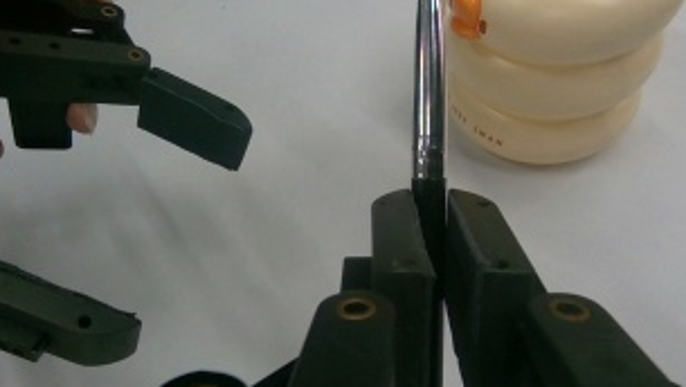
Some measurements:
estimated depth of the surface at (172,158) - 306 mm
camera distance difference the surface at (495,163) vs the surface at (5,1) - 91 mm
proximity winner the surface at (664,268) vs the surface at (304,142) - the surface at (664,268)
Euclidean the surface at (664,268)–the surface at (410,250) - 186 mm
depth of the surface at (57,376) - 235 mm
